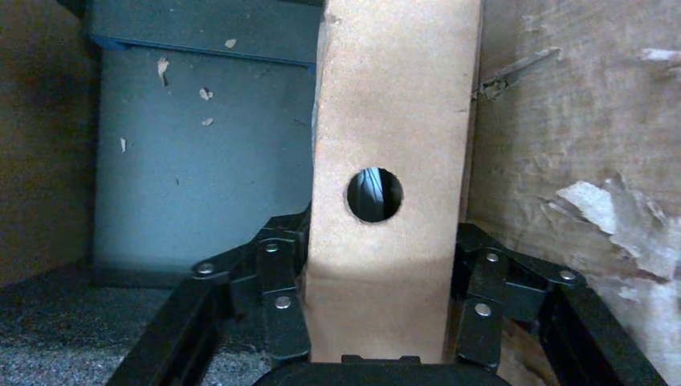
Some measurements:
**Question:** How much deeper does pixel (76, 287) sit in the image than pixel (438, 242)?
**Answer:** ~128 mm

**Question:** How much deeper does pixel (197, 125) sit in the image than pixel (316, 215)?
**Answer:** ~134 mm

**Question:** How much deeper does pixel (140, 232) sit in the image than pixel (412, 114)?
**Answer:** ~144 mm

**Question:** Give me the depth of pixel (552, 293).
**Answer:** ~102 mm

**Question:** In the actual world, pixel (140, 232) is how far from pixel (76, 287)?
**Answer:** ~56 mm

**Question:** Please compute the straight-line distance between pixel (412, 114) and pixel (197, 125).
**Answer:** ~189 mm

